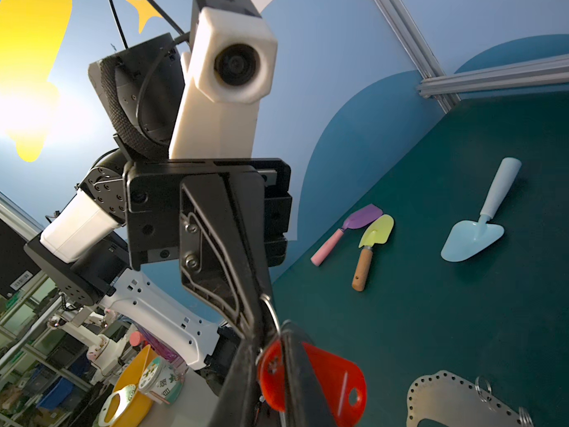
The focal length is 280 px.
dist the surface at (175, 375) to the surface at (105, 168)?
Answer: My estimate is 27.6 inches.
does the surface at (351, 313) exceed 50 inches in distance from the camera
Answer: no
how far between the surface at (296, 155) and the surface at (532, 128)
Answer: Estimated: 18.9 inches.
How far from the camera would you say the surface at (198, 208) is?
Answer: Estimated at 5.2 inches.
